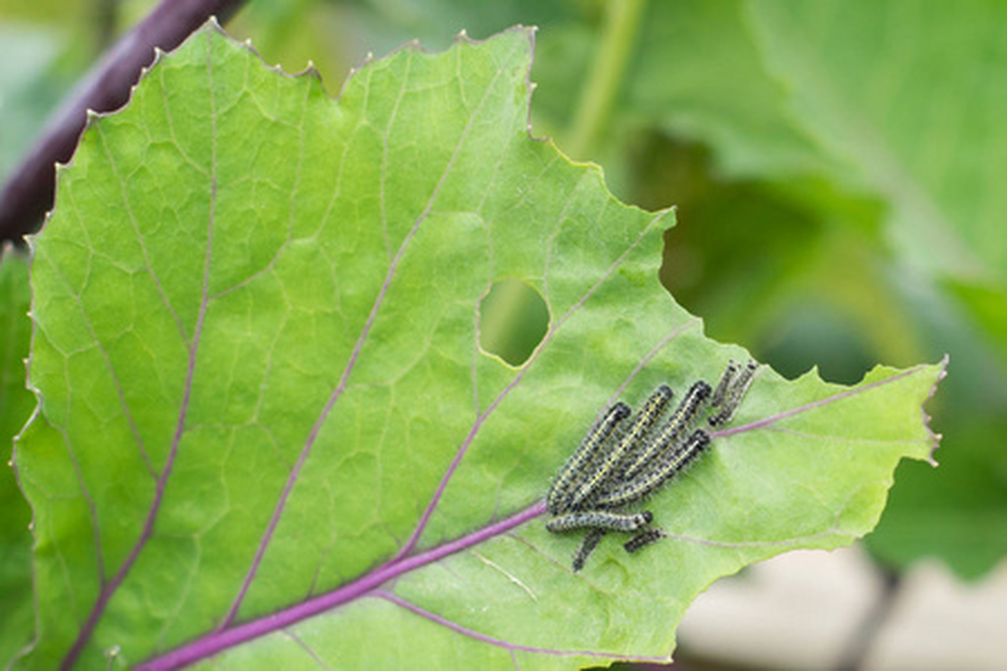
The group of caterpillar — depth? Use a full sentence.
The distance from the camera to the group of caterpillar is 219 mm.
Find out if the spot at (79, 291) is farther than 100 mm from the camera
Yes
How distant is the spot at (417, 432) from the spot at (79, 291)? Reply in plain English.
Straight-line distance, the spot at (79, 291) to the spot at (417, 432): 46 mm.
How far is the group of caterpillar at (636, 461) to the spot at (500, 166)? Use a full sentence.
The direct distance between the group of caterpillar at (636, 461) and the spot at (500, 166) works out to 43 mm.
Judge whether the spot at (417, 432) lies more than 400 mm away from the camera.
No
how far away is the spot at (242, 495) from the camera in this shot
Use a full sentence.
From the lens, the spot at (242, 495) is about 218 mm away.
